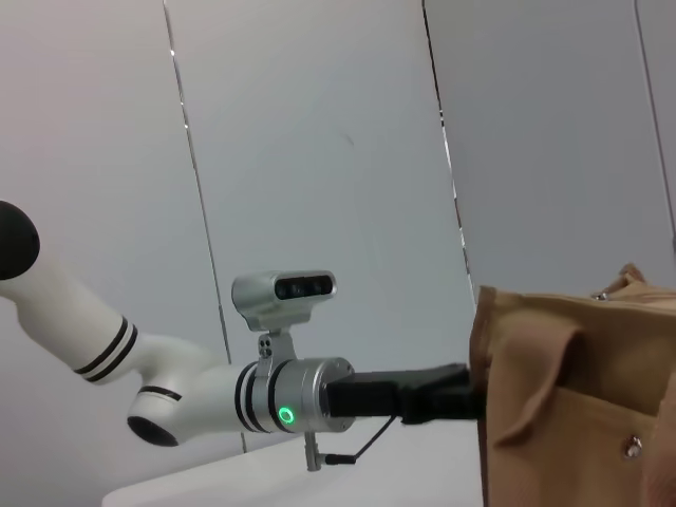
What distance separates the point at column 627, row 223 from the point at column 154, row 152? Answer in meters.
~0.607 m

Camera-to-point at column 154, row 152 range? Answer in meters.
~0.881 m

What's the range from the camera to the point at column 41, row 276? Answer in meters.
~0.533 m

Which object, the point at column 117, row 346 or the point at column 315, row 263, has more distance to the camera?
The point at column 315, row 263

